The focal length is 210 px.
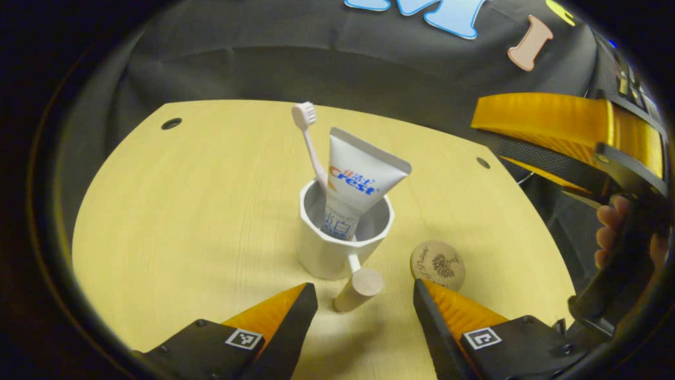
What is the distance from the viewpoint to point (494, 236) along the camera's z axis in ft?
1.083

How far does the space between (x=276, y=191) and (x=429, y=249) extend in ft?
0.831

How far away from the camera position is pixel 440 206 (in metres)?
0.363

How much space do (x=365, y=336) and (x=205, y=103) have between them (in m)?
0.726

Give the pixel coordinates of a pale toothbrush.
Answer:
(308, 139)

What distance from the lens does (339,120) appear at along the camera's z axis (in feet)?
1.716

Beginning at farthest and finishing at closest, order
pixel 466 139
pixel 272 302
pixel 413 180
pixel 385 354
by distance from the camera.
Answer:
pixel 466 139 → pixel 413 180 → pixel 385 354 → pixel 272 302

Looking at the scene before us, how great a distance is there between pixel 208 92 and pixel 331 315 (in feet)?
2.398

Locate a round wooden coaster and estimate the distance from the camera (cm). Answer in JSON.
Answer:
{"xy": [437, 264], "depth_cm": 26.6}

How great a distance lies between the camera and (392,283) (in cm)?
23.8

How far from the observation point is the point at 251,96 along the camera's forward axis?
1.741 feet

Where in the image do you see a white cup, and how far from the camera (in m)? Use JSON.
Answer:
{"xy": [335, 246], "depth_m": 0.158}

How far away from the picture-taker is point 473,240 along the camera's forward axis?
12.38 inches

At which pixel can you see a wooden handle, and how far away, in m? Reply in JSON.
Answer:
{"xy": [358, 288], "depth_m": 0.130}

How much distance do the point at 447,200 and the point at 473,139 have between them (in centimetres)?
43.7

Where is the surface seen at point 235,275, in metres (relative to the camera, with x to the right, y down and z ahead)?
(-0.124, 0.110, 0.207)

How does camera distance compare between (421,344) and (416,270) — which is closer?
(421,344)

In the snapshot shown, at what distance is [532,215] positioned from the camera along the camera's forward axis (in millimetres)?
420

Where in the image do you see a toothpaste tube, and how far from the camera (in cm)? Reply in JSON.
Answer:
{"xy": [356, 178], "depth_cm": 11.9}

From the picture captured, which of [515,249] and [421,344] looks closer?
[421,344]

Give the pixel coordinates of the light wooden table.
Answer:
(178, 220)

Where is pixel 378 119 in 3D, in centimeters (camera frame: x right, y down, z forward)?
(11.3, -23.6, 57.2)

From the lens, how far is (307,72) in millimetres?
474
